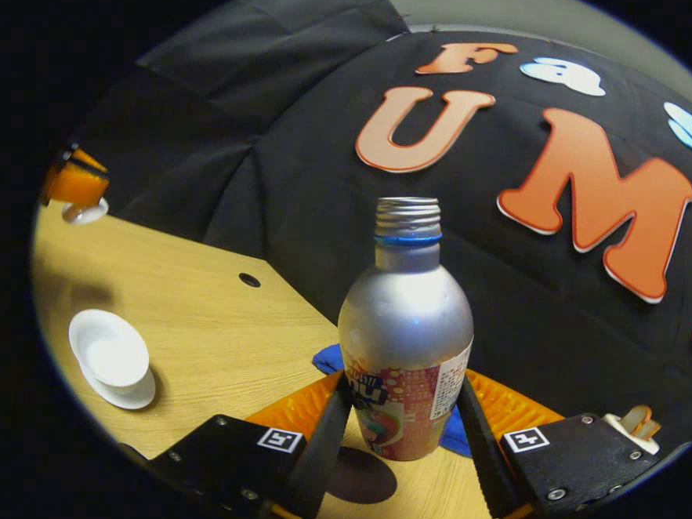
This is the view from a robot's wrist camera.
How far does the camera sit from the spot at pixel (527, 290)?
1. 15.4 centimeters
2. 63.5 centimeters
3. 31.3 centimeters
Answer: 3. 31.3 centimeters
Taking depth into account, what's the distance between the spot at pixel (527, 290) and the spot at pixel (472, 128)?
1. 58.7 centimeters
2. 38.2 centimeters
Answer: 2. 38.2 centimeters
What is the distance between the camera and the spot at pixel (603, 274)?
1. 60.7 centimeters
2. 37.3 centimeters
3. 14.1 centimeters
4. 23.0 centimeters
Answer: 4. 23.0 centimeters
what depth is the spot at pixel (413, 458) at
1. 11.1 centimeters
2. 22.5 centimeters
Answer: 1. 11.1 centimeters
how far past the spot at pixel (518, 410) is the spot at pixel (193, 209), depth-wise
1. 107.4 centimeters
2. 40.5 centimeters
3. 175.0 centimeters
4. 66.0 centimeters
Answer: 4. 66.0 centimeters
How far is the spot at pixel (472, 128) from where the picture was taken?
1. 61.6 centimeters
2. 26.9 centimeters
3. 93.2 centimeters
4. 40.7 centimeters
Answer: 4. 40.7 centimeters
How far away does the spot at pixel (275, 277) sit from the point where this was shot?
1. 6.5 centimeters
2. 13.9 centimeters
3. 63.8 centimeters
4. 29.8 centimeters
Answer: 3. 63.8 centimeters
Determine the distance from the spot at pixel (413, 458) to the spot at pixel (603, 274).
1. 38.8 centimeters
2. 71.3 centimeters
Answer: 1. 38.8 centimeters
